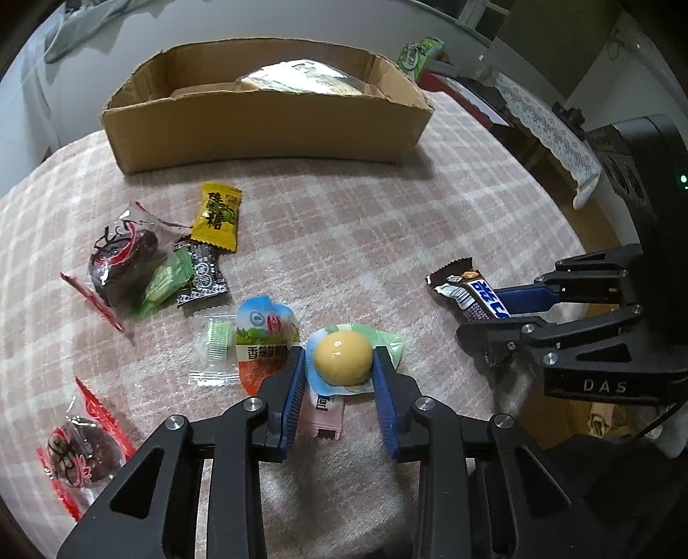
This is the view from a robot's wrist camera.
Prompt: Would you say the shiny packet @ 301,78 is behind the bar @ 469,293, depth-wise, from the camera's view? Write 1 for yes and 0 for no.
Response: 1

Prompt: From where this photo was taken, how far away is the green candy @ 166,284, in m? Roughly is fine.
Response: 0.12 m

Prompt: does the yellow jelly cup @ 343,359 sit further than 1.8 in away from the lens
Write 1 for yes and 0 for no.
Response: 1

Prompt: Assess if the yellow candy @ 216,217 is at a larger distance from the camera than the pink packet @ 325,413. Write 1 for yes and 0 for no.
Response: 1

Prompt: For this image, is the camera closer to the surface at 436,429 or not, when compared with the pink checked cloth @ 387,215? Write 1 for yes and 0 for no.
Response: 1

